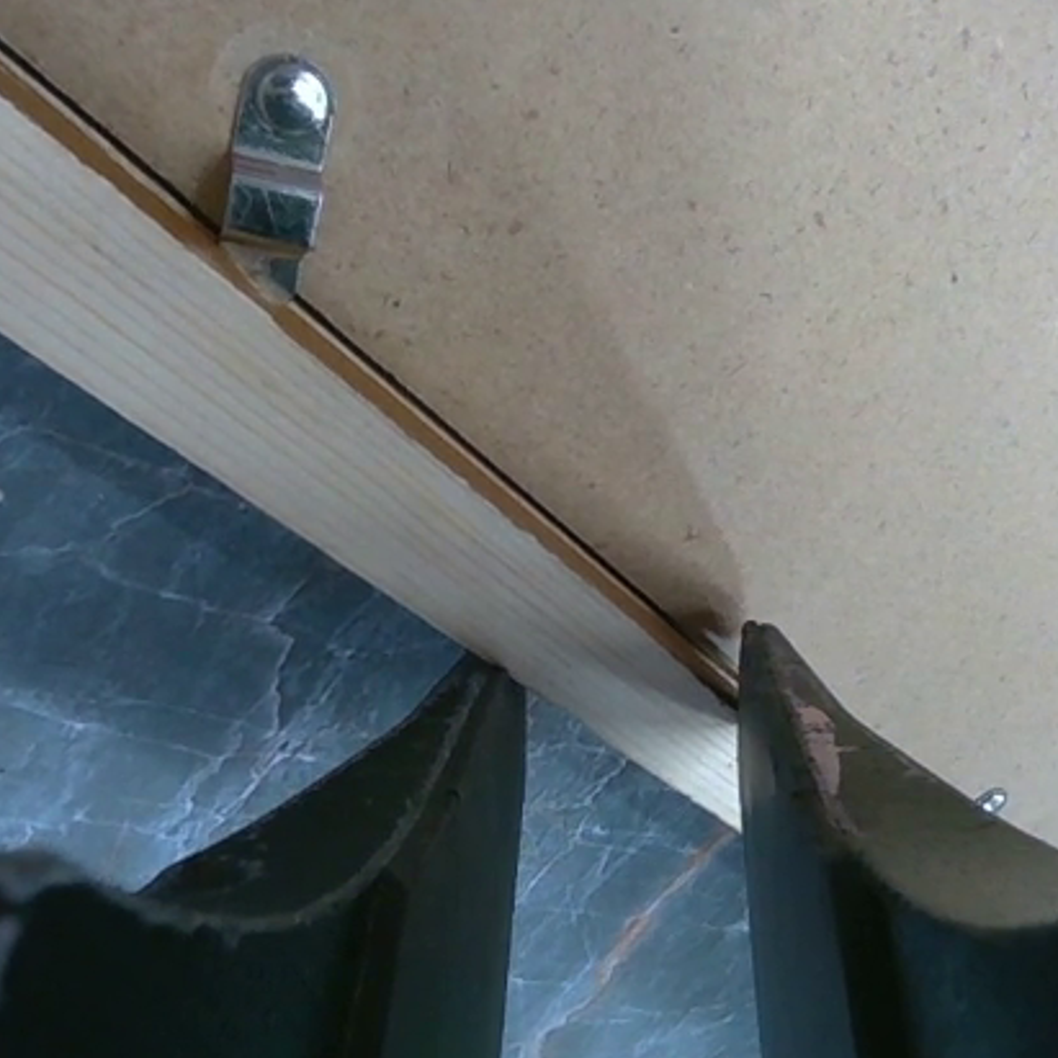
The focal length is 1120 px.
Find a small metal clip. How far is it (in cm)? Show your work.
Location: (287, 109)
Edges: (263, 273), (291, 58)
Size in the image = sqrt((291 - 263)^2 + (273 - 58)^2) = 217 px
True size: about 1.9 cm
Distance from the camera = focal length * true size / size in the image = 1120 * 1.9 / 217 = 9.8 cm
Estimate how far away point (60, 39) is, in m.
0.09
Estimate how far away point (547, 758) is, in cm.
16.9
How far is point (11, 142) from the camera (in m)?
0.09
